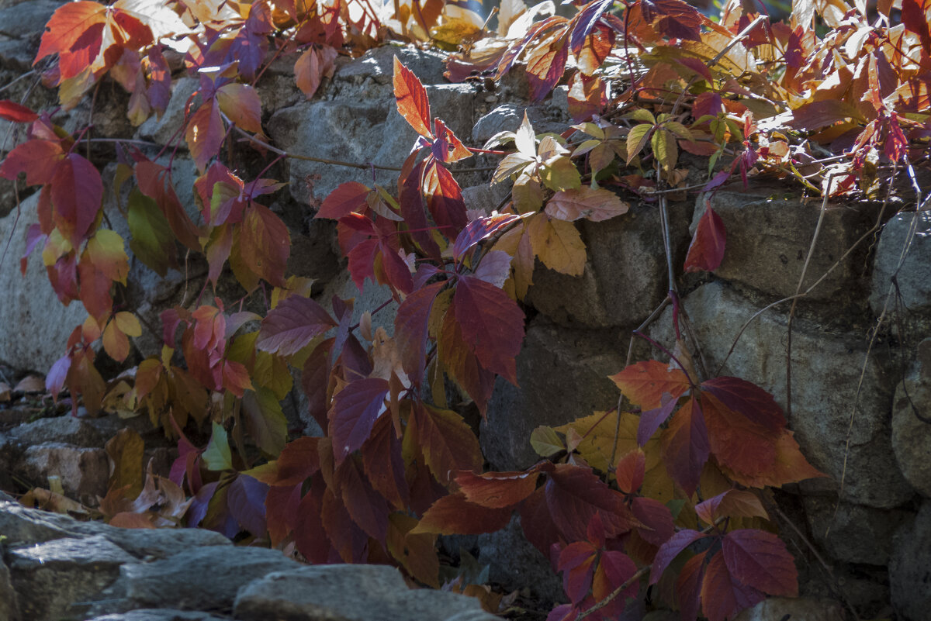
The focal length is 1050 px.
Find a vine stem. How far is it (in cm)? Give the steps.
Pixel: (307, 157)
Edges: (223, 118), (400, 170)
Span in the image = √((400 - 223)² + (170 - 118)²) = 184 px
True span ≈ 19.6 cm
Distance from the camera = focal length · true span / span in the image = 1050 · 19.6 / 184 = 111.8 cm
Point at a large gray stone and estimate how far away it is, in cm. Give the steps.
Pixel: (810, 388)
Edges: (697, 289), (912, 488)
Span in the image = √((912 - 697)² + (488 - 289)²) = 293 px
True span ≈ 25.1 cm
Distance from the camera = focal length · true span / span in the image = 1050 · 25.1 / 293 = 89.9 cm
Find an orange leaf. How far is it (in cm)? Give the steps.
Pixel: (651, 383)
Edges: (610, 378), (689, 384)
Span in the image = √((689 - 610)² + (384 - 378)²) = 79 px
True span ≈ 6.7 cm
Distance from the camera = focal length · true span / span in the image = 1050 · 6.7 / 79 = 89.1 cm
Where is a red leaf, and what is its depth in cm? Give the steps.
Pixel: (464, 362)
Edges: (443, 317), (484, 414)
Span in the image = √((484 - 443)² + (414 - 317)²) = 105 px
True span ≈ 9.1 cm
Distance from the camera = focal length · true span / span in the image = 1050 · 9.1 / 105 = 91.0 cm
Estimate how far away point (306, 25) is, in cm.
138.5
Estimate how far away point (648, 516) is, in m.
0.874
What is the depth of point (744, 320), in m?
0.937
